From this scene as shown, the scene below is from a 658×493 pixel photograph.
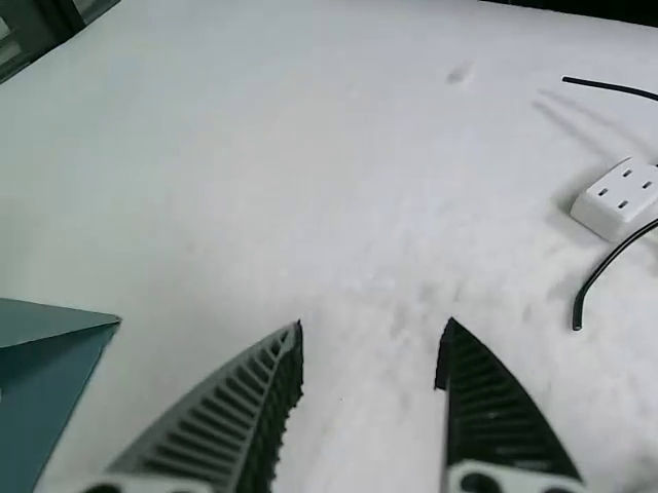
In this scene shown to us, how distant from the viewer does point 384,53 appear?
0.373 metres

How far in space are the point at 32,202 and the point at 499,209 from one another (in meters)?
0.298

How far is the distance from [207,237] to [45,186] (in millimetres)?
130

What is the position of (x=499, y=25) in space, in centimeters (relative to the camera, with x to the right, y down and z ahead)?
(13.9, -18.3, 38.4)

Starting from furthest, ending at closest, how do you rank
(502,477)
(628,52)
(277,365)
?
(628,52)
(277,365)
(502,477)

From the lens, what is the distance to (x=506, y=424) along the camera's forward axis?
0.088m

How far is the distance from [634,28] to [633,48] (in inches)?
1.20

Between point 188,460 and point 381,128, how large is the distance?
0.276m

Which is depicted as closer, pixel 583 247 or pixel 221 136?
pixel 583 247

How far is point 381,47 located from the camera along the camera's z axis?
37.9 cm

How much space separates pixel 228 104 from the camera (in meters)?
0.353

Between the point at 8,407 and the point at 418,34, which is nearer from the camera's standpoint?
the point at 8,407

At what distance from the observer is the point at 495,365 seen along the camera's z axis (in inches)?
4.22

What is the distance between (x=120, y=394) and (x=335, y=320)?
111 millimetres

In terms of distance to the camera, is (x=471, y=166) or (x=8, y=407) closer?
(x=8, y=407)

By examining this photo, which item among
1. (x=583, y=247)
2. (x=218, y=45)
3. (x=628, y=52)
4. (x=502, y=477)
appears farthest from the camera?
(x=218, y=45)

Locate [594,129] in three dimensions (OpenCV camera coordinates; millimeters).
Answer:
(173, -77, 305)

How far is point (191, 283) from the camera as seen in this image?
260 mm

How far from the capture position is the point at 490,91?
0.335 meters

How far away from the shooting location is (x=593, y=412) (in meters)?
0.205

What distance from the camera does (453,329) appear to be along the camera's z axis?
12.6 cm

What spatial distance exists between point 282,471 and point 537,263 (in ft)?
0.546

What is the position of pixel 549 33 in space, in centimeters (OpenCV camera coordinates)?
(17.5, -17.1, 37.1)
